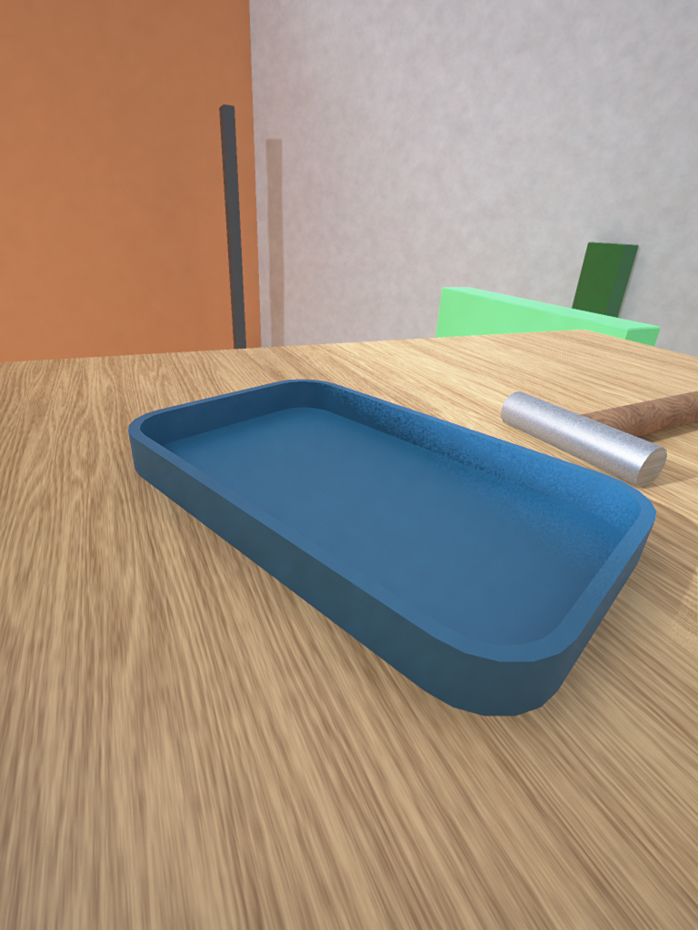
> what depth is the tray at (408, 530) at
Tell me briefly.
0.23 metres or so.
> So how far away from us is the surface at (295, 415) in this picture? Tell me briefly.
0.36 metres or so.
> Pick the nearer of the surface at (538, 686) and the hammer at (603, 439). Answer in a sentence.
That's the surface at (538, 686).
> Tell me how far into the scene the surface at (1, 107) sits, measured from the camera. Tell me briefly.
Roughly 1.98 metres from the viewpoint.
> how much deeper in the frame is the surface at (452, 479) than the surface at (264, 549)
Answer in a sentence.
The gap is 0.08 metres.
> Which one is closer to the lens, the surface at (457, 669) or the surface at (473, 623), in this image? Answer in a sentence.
The surface at (457, 669) is closer to the camera.
